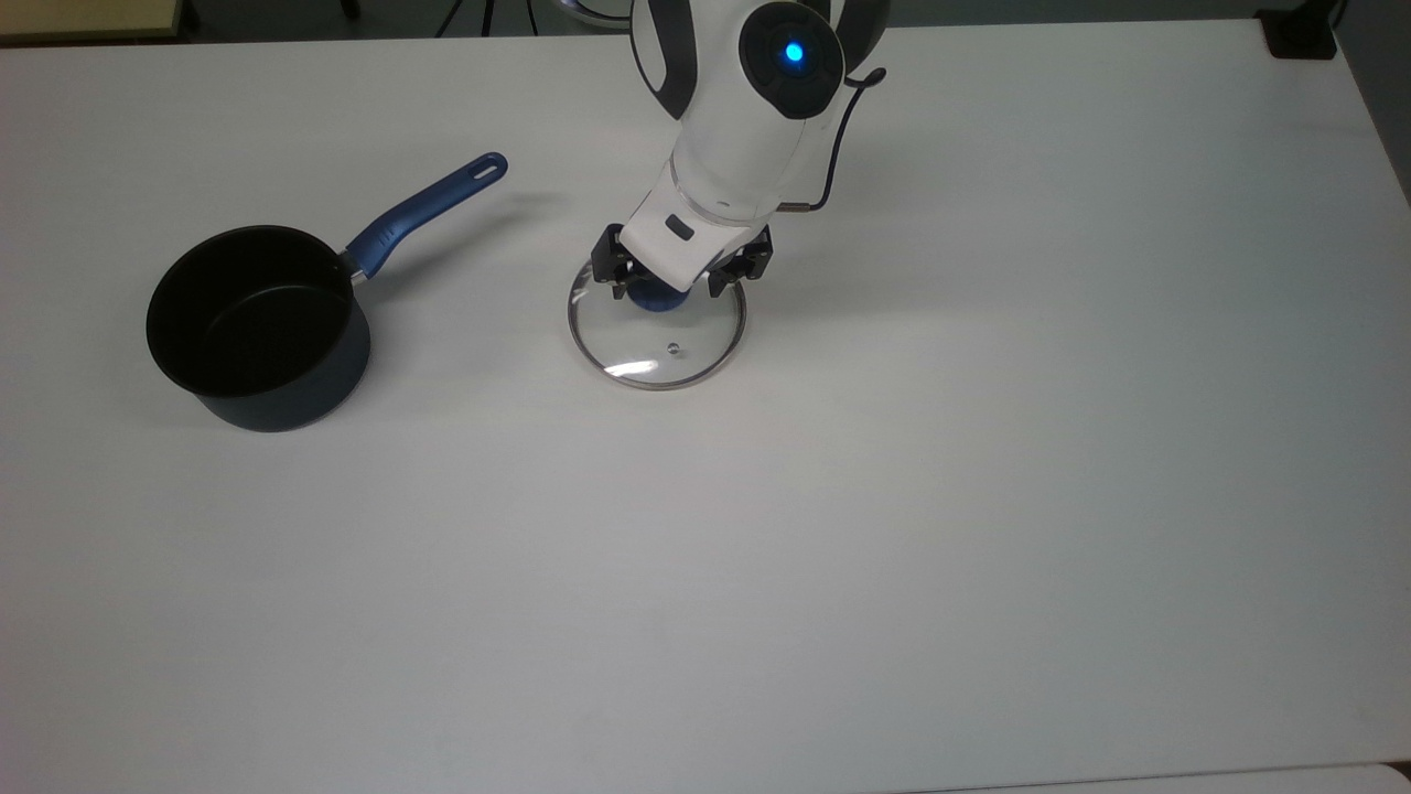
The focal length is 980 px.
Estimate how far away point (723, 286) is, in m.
0.89
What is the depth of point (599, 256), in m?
0.83
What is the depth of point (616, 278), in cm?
84.2
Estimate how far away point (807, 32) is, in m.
0.59
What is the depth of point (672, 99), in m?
0.65
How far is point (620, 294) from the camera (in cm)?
87.8
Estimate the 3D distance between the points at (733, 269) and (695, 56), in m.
0.27
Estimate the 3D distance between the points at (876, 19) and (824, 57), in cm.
10.7
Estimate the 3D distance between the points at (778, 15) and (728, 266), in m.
0.29
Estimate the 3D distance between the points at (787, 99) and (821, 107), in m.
0.02
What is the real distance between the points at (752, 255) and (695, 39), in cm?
24.5
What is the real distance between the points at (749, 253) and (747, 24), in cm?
27.4
